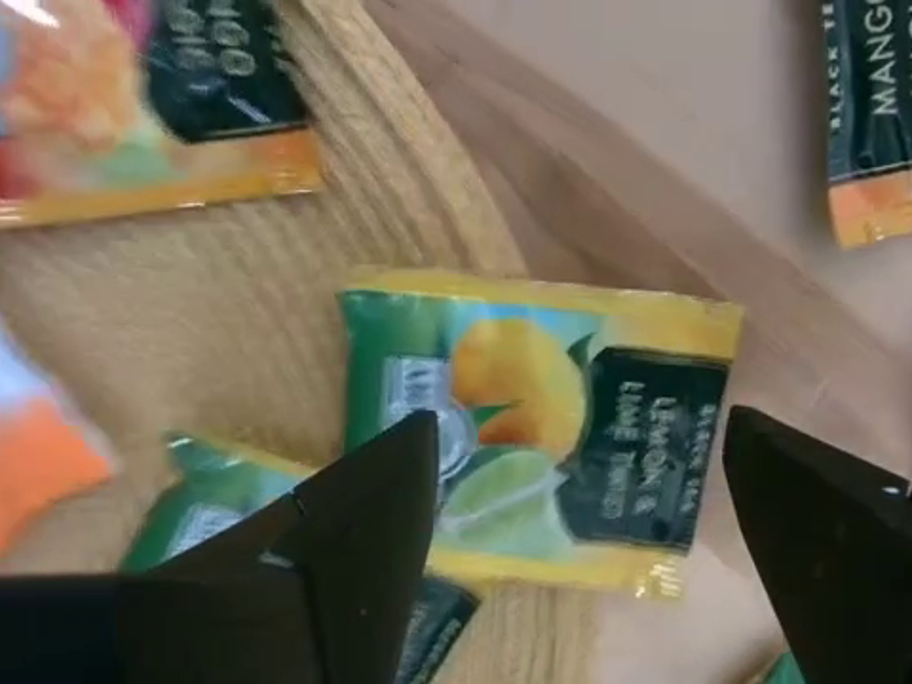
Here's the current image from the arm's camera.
| TCP delta to the green sachet at [232, 475] | 0.074 m to the left, 0.017 m down, 0.015 m forward |
